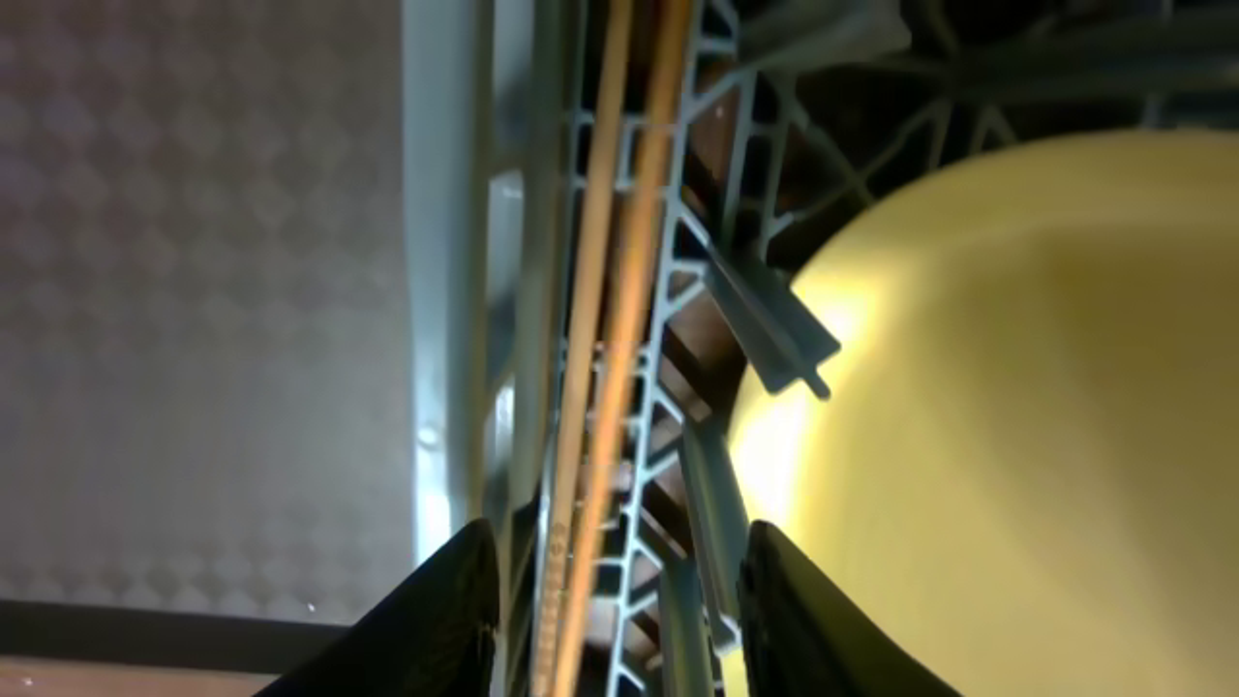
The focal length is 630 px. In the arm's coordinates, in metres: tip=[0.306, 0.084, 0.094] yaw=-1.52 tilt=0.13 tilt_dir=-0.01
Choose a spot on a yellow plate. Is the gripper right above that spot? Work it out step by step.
Yellow plate: pixel (1007, 390)
Spot straight below the gripper: (613, 371)
Error right in the image ≈ 0.117 m
Error up in the image ≈ -0.006 m
Image right, in the arm's axes = (cos(yaw), sin(yaw)) = (cos(-1.52), sin(-1.52)) = (0.051, -0.999)
Image up, in the arm's axes = (-sin(yaw), cos(yaw)) = (0.999, 0.051)
Move = error right × image right + error up × image up = 0.117 × (0.051, -0.999) + (-0.006) × (0.999, 0.051) = (0.000, -0.117) m
Target = tip + move = (0.306, 0.084) + (0.000, -0.117) = (0.306, -0.033) m
Distance to move = √(0.000² + (-0.117)²) = 0.117 m
Lined up (within 0.02 m)? 0.117 ≥ 0.02, so no
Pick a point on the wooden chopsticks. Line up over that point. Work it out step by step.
Wooden chopsticks: pixel (620, 291)
Spot straight below the gripper: (613, 371)
Error right in the image ≈ 0.002 m
Error up in the image ≈ 0.024 m
Image right, in the arm's axes = (cos(yaw), sin(yaw)) = (cos(-1.52), sin(-1.52)) = (0.051, -0.999)
Image up, in the arm's axes = (-sin(yaw), cos(yaw)) = (0.999, 0.051)
Move = error right × image right + error up × image up = 0.002 × (0.051, -0.999) + 0.024 × (0.999, 0.051) = (0.024, -0.001) m
Target = tip + move = (0.306, 0.084) + (0.024, -0.001) = (0.330, 0.083) m
Distance to move = √(0.024² + (-0.001)²) = 0.024 m
Lined up before moving (within 0.02 m)? 0.024 ≥ 0.02, so no
